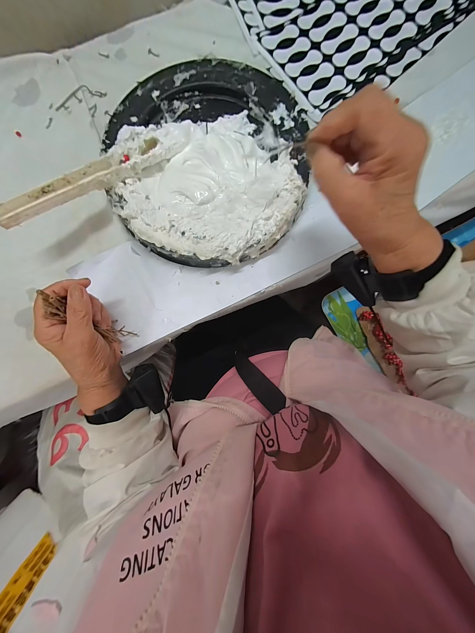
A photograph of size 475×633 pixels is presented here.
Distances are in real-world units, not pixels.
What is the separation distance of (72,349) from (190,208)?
21.2cm

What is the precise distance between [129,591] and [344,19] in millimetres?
754

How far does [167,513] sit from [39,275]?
0.344 meters

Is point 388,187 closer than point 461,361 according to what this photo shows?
Yes

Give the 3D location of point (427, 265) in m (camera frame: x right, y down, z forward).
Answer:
(0.168, -0.045, 0.197)

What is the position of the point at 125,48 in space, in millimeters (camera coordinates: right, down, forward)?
(-181, -433, 359)

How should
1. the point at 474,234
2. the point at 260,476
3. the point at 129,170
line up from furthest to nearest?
the point at 474,234
the point at 129,170
the point at 260,476

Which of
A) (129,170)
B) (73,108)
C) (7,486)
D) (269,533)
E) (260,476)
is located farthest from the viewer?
(7,486)

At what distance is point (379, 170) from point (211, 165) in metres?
0.203

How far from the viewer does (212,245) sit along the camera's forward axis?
27.9 centimetres

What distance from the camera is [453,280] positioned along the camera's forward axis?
0.667ft

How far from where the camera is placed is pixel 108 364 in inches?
10.60

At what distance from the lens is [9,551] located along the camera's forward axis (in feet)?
1.634

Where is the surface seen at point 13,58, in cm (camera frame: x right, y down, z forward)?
(-35.1, -40.4, 34.8)

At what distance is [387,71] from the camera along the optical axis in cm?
36.3

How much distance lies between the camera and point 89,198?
0.328 m

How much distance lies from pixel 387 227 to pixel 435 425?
0.501ft

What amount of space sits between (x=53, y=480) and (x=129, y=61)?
890 mm

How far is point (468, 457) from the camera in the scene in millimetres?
137

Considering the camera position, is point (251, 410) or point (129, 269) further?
point (129, 269)

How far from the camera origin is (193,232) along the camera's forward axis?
0.280 metres

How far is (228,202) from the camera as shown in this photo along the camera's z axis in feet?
0.915
